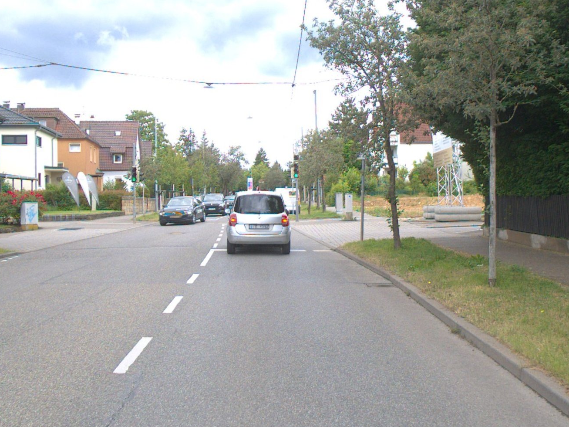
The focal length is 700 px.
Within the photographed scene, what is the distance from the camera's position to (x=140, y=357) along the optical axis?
262 inches

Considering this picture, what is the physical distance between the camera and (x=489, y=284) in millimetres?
10243

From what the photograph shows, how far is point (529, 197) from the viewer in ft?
55.2

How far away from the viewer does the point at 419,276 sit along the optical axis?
11.7 metres

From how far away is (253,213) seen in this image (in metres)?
17.4

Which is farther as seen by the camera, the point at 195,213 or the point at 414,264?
the point at 195,213

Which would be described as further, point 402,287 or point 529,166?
point 529,166

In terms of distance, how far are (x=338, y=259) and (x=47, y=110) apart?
64399 mm

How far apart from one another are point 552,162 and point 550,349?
9.50m

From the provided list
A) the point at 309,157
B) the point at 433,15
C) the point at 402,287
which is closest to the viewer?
the point at 433,15

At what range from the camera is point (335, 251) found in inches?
753

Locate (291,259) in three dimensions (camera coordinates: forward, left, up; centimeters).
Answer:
(1671, -15, -102)

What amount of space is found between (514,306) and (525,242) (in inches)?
370

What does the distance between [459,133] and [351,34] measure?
15.8 feet

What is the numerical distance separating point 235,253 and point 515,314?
34.5 ft

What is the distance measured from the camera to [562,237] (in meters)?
15.0

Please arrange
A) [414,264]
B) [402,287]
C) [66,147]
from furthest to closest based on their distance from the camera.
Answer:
1. [66,147]
2. [414,264]
3. [402,287]

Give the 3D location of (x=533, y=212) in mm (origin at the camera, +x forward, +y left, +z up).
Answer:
(16669, -5943, 14)

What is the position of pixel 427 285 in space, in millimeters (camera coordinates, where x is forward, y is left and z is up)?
(10890, -2214, -1056)

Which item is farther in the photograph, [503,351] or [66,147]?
[66,147]

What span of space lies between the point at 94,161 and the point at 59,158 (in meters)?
5.43

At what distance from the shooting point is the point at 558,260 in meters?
13.3

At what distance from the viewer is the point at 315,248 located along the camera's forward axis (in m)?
20.0
